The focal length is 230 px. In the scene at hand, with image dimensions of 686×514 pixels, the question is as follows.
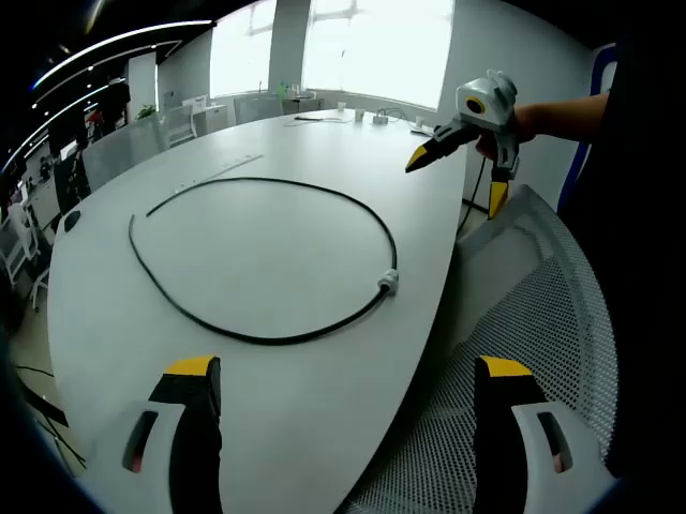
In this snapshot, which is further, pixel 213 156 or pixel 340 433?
pixel 213 156

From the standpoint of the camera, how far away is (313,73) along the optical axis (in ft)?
7.182

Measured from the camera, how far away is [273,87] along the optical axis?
247.3 centimetres

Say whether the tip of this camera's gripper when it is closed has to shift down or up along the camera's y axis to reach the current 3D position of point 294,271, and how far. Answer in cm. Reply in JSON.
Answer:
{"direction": "up", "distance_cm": 4.3}

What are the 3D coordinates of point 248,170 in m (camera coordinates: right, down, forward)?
(-0.255, -0.229, 0.516)

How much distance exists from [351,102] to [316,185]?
2.445 meters

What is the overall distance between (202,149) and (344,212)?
704mm

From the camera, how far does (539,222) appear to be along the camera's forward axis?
0.219 meters

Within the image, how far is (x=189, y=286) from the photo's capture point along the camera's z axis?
0.795 ft

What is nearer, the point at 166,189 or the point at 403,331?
the point at 403,331

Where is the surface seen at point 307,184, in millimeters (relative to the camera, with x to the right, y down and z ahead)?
(-86, -161, 468)

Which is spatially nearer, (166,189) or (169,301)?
(169,301)

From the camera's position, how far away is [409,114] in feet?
6.600

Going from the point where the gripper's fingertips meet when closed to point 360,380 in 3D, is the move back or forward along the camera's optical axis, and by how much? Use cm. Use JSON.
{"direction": "forward", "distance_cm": 7.9}

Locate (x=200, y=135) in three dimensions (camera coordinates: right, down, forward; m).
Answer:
(-2.185, -1.856, 2.506)

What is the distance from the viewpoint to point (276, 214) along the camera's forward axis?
0.378m

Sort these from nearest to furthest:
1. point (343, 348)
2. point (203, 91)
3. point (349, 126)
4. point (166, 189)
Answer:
point (343, 348)
point (166, 189)
point (349, 126)
point (203, 91)

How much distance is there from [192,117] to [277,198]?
3.348 meters

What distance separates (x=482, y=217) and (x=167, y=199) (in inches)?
101.66

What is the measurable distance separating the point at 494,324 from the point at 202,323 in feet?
1.073

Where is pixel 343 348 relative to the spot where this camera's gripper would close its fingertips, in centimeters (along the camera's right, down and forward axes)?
(-0.7, 3.3, 10.3)

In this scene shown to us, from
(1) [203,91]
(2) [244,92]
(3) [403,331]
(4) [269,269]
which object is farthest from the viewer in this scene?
(1) [203,91]

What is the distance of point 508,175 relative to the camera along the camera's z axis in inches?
8.52

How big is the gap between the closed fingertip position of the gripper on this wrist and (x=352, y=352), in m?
0.107

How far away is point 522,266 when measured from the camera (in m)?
0.225

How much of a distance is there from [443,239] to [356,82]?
2.644m

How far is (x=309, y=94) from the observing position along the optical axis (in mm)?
2278
